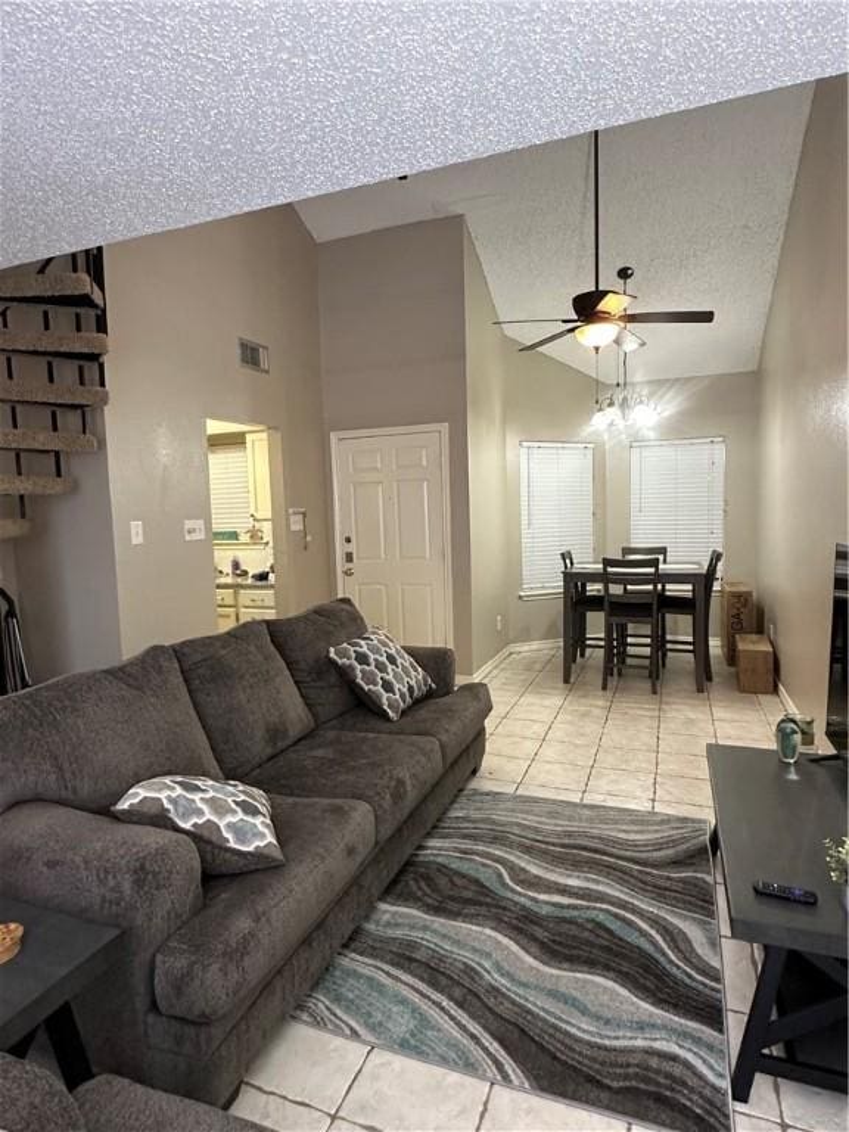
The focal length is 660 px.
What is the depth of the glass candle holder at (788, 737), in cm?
250.4
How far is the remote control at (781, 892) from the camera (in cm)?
165.6
